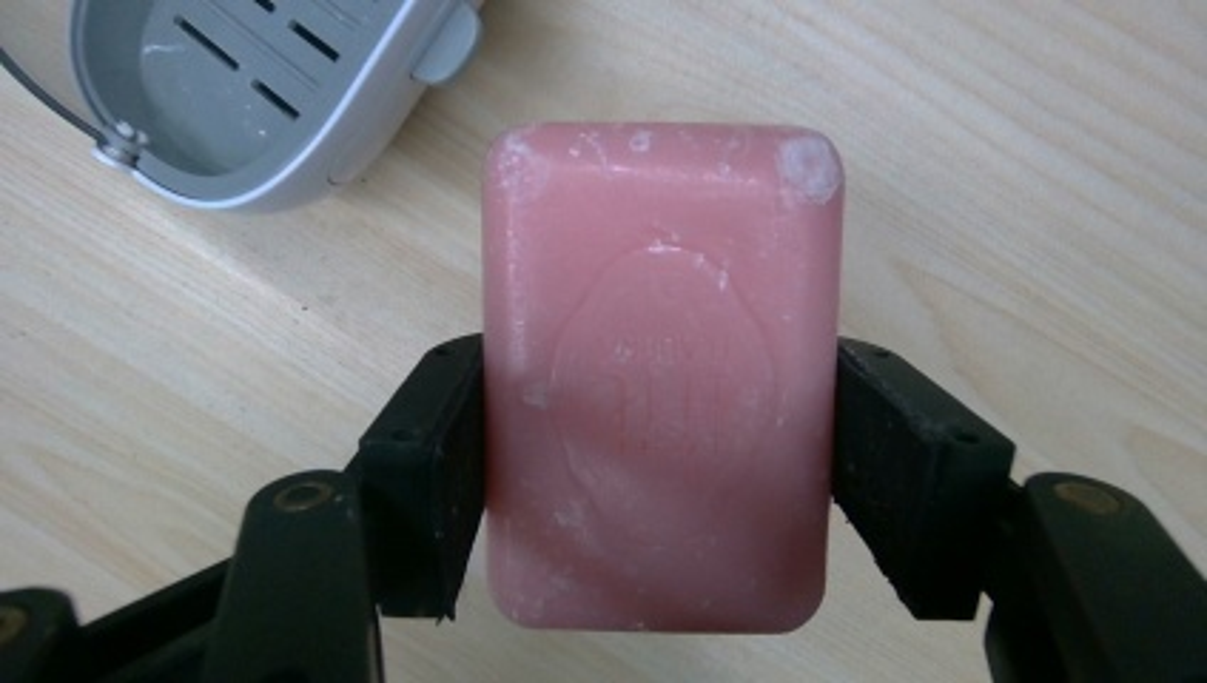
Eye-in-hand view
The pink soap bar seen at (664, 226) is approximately 4.8 cm in width.
